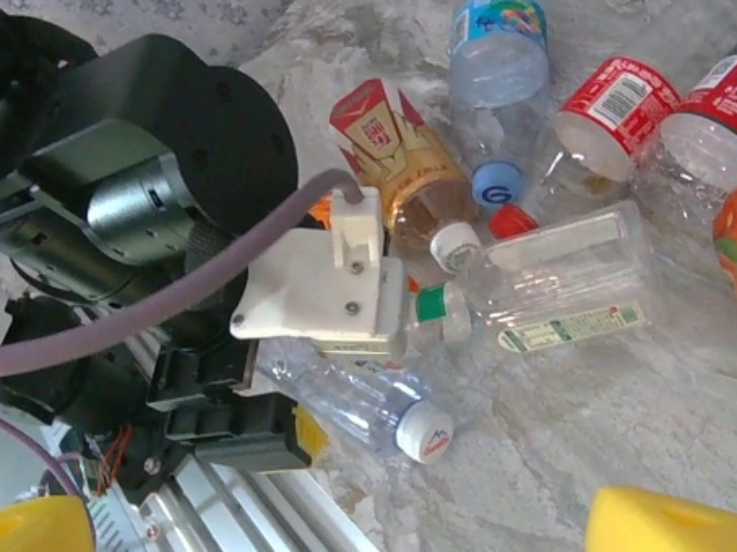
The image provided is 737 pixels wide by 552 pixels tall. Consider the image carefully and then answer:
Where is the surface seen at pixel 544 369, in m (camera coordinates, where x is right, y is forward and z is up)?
(0.104, 0.381, -0.055)

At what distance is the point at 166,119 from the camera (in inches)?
6.97

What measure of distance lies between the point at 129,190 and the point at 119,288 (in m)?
0.063

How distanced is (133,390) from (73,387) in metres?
0.057

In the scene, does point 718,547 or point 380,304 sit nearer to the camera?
point 718,547

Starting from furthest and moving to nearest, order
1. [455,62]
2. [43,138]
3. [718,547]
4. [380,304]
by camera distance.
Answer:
[455,62] > [380,304] > [43,138] > [718,547]

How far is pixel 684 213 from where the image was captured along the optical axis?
0.387 metres

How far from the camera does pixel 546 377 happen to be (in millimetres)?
377

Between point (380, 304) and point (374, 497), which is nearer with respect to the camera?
point (380, 304)

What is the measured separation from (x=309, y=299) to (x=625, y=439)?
0.198m

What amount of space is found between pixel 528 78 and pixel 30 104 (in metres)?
0.341

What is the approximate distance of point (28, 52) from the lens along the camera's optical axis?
215 mm

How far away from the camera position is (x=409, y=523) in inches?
14.72

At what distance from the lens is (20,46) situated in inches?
8.39

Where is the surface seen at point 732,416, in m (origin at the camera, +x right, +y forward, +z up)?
(0.179, 0.320, -0.069)

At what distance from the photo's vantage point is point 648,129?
376 mm

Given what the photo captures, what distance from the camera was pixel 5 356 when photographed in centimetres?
15.1

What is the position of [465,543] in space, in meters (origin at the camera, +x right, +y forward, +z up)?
(0.053, 0.353, -0.148)

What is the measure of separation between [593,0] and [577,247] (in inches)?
10.49

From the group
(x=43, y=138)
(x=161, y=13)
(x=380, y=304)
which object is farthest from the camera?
(x=161, y=13)

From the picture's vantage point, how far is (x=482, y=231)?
44.1 centimetres

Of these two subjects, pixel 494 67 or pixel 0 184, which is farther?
pixel 494 67

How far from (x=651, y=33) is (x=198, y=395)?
407mm
